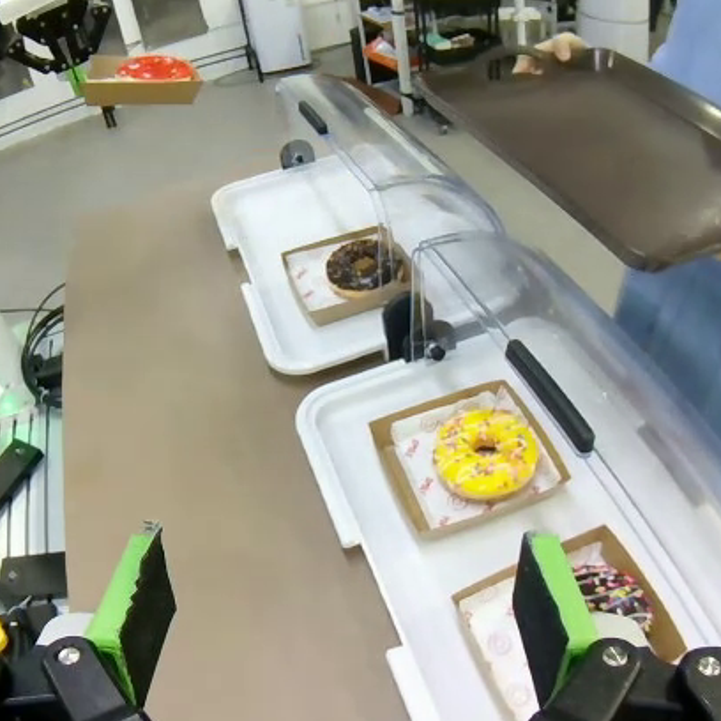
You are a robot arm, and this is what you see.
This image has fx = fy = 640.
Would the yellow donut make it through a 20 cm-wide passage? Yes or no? yes
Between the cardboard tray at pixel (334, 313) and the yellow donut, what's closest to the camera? the yellow donut
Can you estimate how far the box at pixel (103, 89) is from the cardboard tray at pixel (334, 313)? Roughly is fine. 37 cm
